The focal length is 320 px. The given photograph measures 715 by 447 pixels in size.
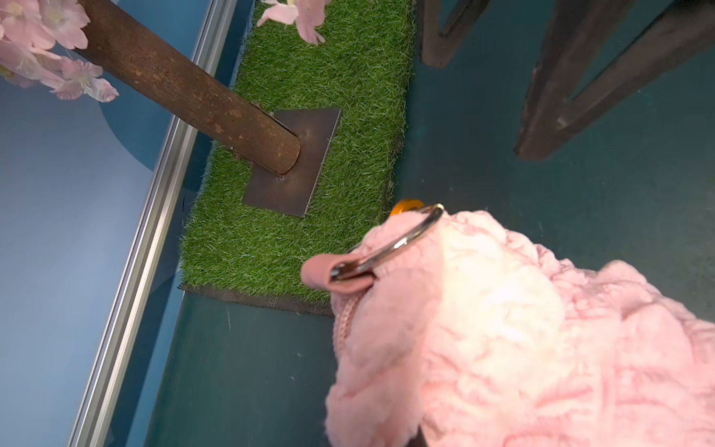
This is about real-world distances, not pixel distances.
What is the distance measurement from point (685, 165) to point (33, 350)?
2.148 feet

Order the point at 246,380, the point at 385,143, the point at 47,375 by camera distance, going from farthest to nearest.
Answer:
the point at 47,375 → the point at 246,380 → the point at 385,143

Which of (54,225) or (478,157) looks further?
(54,225)

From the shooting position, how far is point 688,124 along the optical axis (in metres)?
0.20

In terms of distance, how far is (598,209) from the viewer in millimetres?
222

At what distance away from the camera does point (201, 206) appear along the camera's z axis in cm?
48.4

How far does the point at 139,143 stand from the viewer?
44.3 cm

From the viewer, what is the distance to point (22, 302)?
15.32 inches

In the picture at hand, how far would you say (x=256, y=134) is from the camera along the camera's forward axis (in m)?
0.36

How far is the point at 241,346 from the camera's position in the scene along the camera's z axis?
0.39m

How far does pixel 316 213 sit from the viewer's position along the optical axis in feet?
1.19

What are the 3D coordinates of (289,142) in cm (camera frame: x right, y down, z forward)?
(-8.1, -9.2, 39.1)

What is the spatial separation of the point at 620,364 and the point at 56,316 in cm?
54.4

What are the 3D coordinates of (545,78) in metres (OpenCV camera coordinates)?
(0.049, -0.035, 0.078)

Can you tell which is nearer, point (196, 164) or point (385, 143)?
point (385, 143)

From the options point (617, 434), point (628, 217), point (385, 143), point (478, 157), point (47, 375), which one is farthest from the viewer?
point (47, 375)

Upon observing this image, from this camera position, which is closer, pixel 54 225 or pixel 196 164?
pixel 54 225

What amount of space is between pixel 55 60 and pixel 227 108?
0.13 m

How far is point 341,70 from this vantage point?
0.41 metres

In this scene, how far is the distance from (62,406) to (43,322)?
0.10m

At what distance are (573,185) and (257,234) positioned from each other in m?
0.34

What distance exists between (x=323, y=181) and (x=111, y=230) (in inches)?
11.27

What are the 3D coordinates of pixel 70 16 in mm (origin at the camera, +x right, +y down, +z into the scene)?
(-175, -120, 210)
